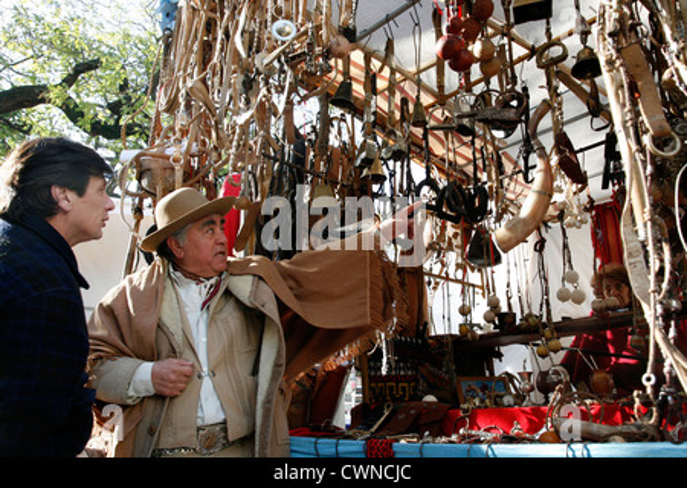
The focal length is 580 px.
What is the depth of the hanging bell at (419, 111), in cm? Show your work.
Edge pixels: (417, 95), (417, 127)
Actual size ~ 15.6 cm
Apparent size = 127 - 95 = 32 px
Distance = focal length * actual size / apparent size = 580 * 15.6 / 32 = 282.8 cm
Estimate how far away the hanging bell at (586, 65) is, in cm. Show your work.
Edge pixels: (585, 45), (585, 80)
Actual size ~ 12.7 cm
Apparent size = 80 - 45 = 35 px
Distance = focal length * actual size / apparent size = 580 * 12.7 / 35 = 210.5 cm
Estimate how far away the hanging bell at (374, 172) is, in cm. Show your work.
Edge pixels: (380, 159), (362, 178)
Actual size ~ 12.3 cm
Apparent size = sqrt((380 - 362)**2 + (178 - 159)**2) = 26 px
Distance = focal length * actual size / apparent size = 580 * 12.3 / 26 = 274.4 cm
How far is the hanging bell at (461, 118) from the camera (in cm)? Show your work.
Edge pixels: (461, 94), (465, 137)
Actual size ~ 17.5 cm
Apparent size = sqrt((465 - 461)**2 + (137 - 94)**2) = 43 px
Distance = focal length * actual size / apparent size = 580 * 17.5 / 43 = 236.0 cm
